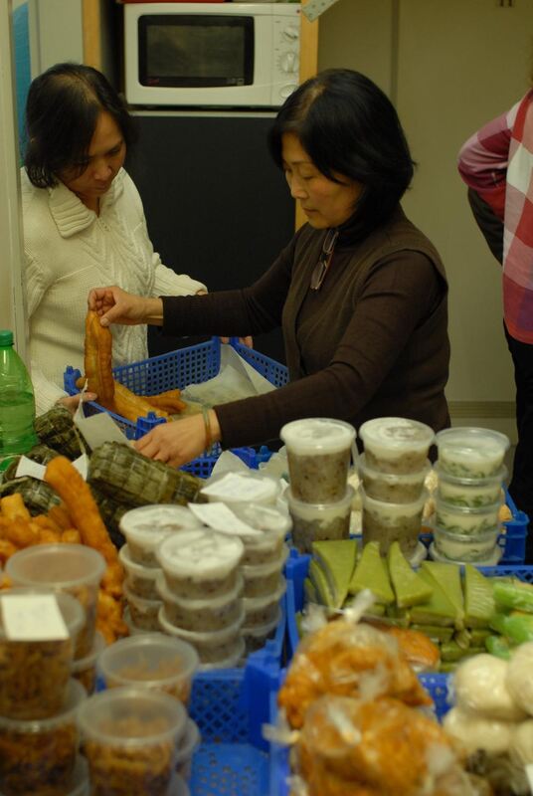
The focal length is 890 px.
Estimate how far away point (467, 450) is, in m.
1.385
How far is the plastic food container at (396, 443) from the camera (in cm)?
136.0
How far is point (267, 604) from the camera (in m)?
1.199
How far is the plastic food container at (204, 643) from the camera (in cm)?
112.5
